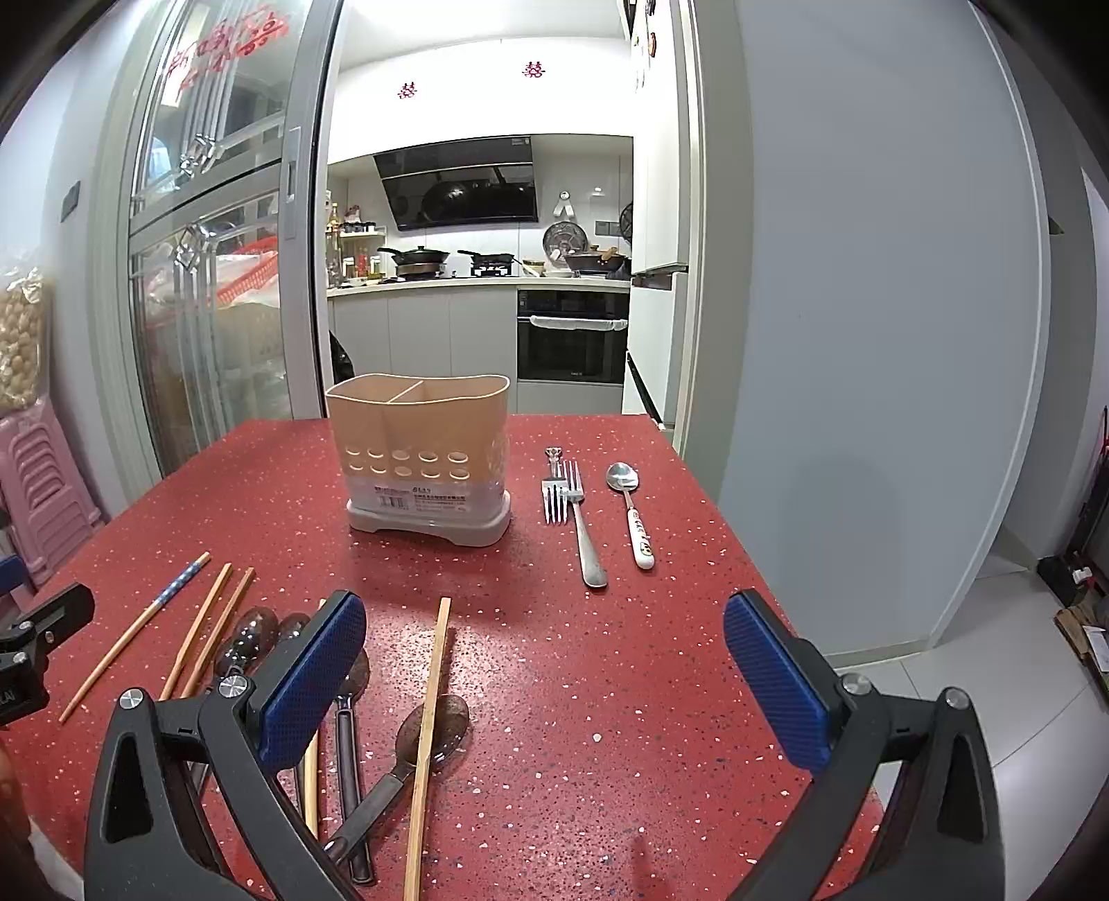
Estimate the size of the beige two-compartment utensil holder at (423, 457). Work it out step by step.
True size ≈ 14.0 cm
Edges: (419, 376), (419, 533)
Size in the image = 533 - 376 = 157 px
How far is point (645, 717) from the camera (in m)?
0.207
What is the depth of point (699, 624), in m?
0.272
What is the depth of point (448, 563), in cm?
33.6
